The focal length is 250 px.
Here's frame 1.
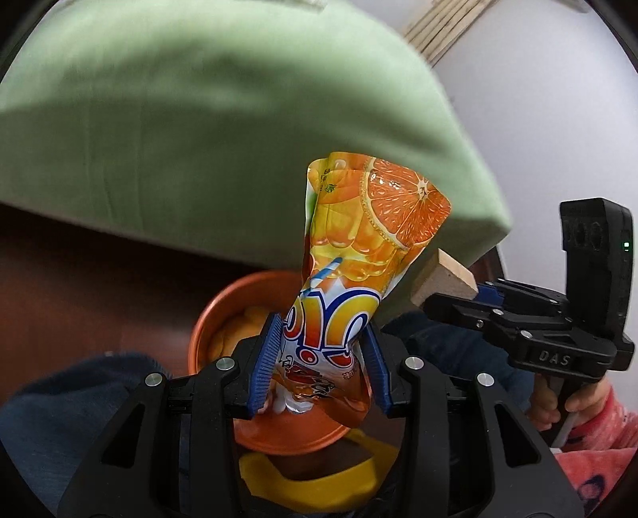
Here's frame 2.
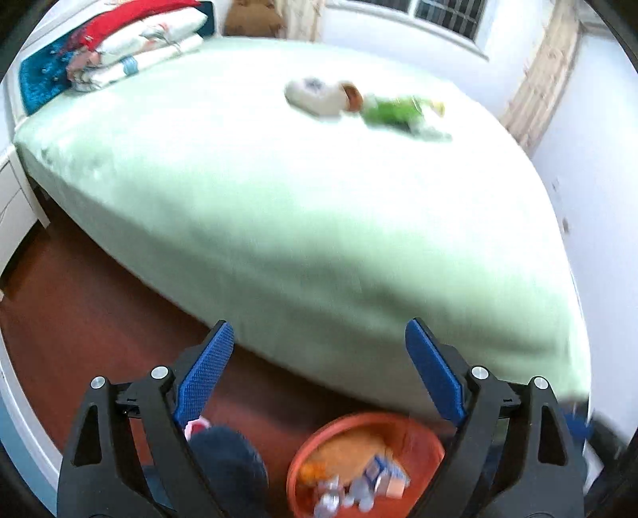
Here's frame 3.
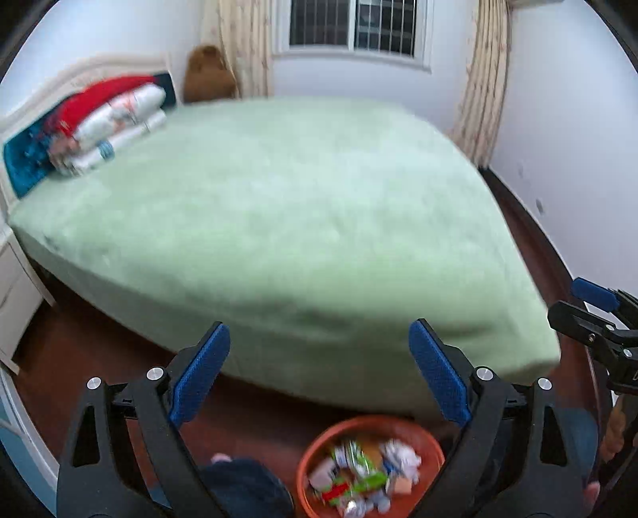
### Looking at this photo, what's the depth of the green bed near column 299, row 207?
About 0.341 metres.

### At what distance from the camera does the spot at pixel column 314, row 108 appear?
About 1.083 metres.

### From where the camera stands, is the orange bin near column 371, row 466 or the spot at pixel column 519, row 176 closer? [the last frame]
The orange bin near column 371, row 466.

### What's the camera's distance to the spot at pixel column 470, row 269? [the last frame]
About 0.259 metres.

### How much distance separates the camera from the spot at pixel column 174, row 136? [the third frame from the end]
About 0.153 metres.

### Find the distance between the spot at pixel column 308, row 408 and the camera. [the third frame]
About 0.598 metres.

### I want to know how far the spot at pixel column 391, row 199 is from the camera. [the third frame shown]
About 0.364 metres.

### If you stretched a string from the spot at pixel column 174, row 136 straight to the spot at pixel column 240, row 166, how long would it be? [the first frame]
About 0.064 metres.

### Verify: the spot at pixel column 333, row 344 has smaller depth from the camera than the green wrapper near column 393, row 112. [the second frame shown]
Yes.

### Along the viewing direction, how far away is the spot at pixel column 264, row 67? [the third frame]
About 1.770 metres.

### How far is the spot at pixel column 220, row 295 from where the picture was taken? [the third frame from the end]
About 0.261 metres.

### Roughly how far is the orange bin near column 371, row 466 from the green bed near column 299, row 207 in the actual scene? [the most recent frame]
About 0.517 metres.

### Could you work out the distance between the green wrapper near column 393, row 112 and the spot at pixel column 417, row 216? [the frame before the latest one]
About 0.180 metres.

